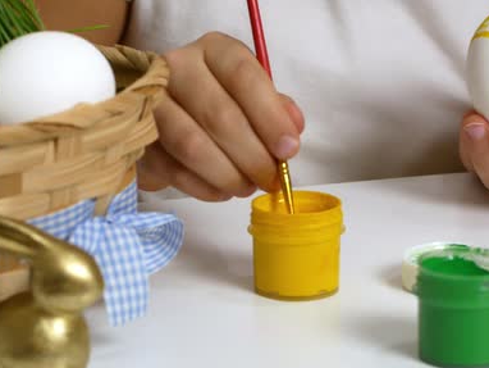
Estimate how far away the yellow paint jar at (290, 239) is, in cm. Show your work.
Endpoints: (296, 189), (296, 300)
True size: about 3.9 cm
Size in the image = 300 - 189 = 111 px
Focal length: about 1730 px
Depth = focal length * true size / size in the image = 1730 * 3.9 / 111 = 60.8 cm
